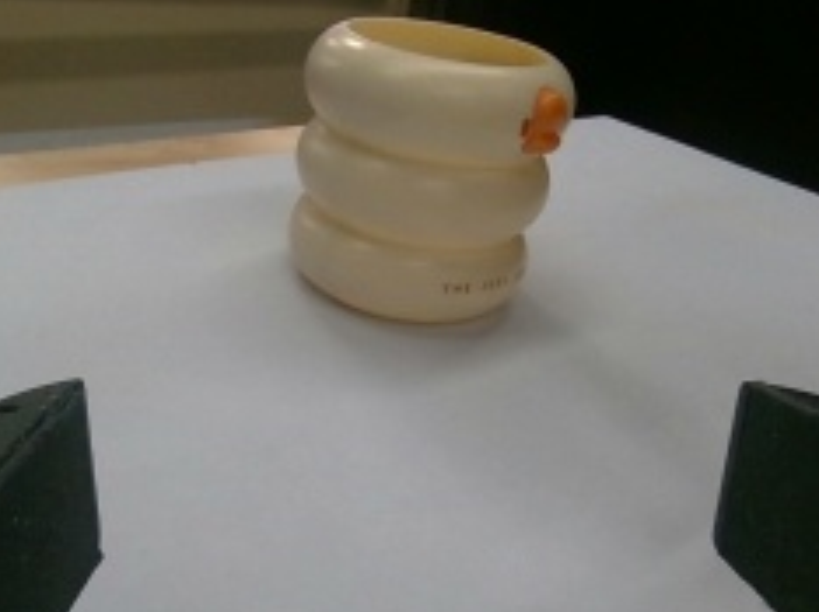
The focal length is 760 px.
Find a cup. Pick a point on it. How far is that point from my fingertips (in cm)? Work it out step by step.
Where the fingertips would meet: at (396, 423), depth ~ 11.2 cm
Cup: at (439, 99), depth ~ 25.5 cm
Ahead = object depth - fingertip depth = 25.5 - 11.2 = 14.3 cm
Right of the fingertips ~ 2.7 cm
Down from the fingertips ~ -10.7 cm
Straight-line distance = sqrt(ahead**2 + right**2 + down**2) = sqrt(14.3**2 + 2.7**2 + (-10.7)**2) = 18.1 cm
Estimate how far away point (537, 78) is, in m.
0.262
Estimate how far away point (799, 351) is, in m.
0.337
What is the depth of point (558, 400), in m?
0.278
